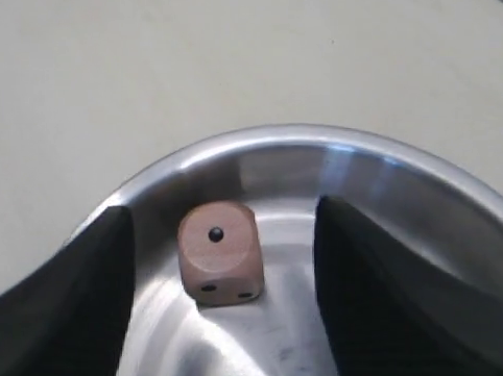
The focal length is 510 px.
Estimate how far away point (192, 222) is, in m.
0.19
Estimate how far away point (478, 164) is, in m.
0.23
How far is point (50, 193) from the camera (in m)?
0.24
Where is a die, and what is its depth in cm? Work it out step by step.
Location: (217, 235)
Edges: (212, 202), (226, 304)
Span in the image = √((226 - 212)² + (304 - 202)²) = 103 px
Real span ≈ 4.0 cm
Depth = focal length × real span / span in the image = 510 × 4.0 / 103 = 19.8 cm
